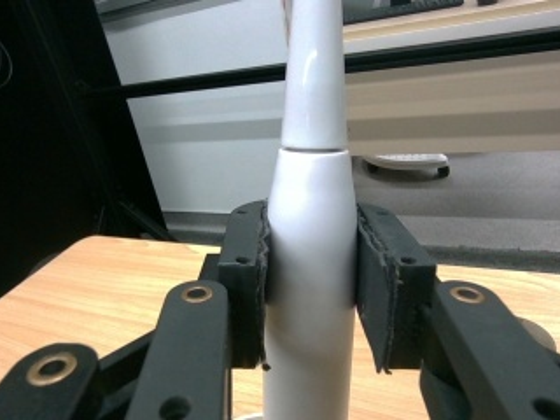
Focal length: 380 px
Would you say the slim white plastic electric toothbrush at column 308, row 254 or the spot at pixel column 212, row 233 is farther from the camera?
the spot at pixel column 212, row 233
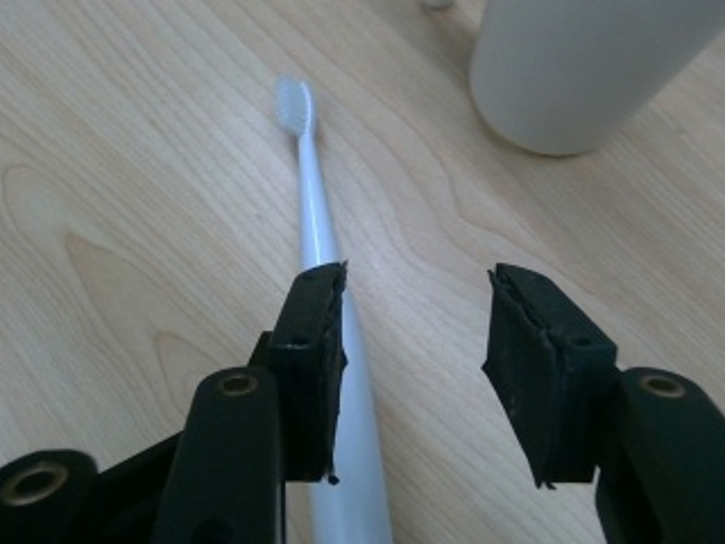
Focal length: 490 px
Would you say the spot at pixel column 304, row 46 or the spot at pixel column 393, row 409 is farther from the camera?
the spot at pixel column 304, row 46
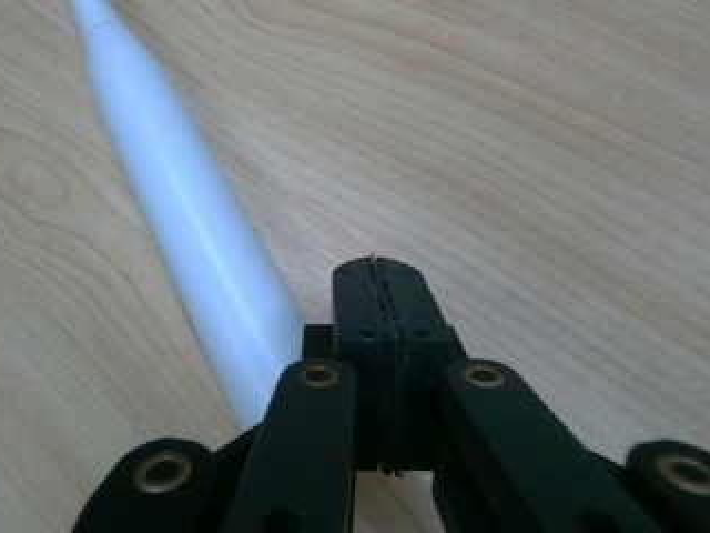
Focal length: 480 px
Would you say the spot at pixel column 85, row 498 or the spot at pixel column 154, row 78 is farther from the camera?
the spot at pixel column 154, row 78
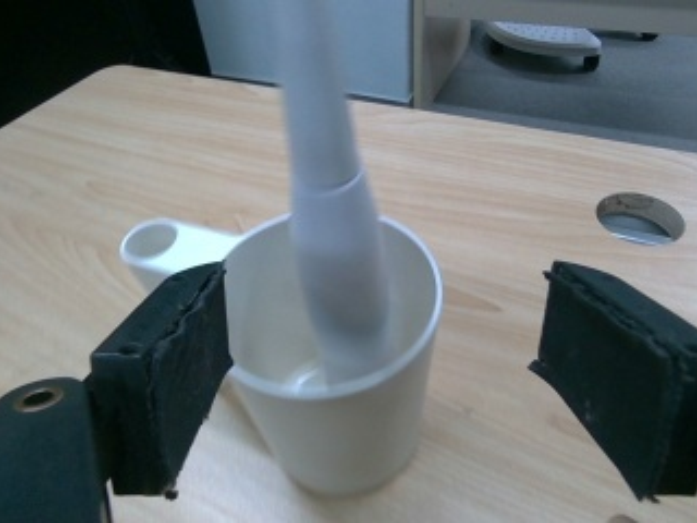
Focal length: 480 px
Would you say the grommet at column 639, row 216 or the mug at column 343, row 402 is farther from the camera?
the grommet
